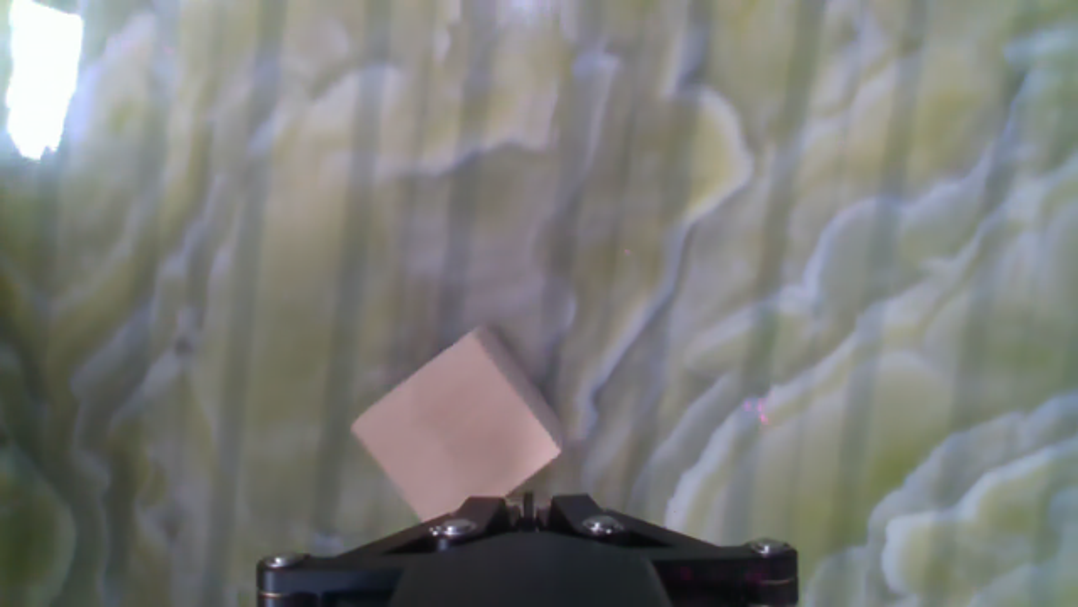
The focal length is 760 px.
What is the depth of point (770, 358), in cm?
29.1
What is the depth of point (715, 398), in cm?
29.2
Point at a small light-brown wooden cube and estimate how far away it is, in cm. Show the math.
Pixel: (484, 445)
Endpoints: (415, 372), (507, 493)
Apparent span = sqrt((507 - 415)^2 + (493 - 372)^2) = 152 px
True span: about 4.6 cm
Distance = focal length * true span / apparent span = 760 * 4.6 / 152 = 23.0 cm
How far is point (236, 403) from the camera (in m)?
0.30
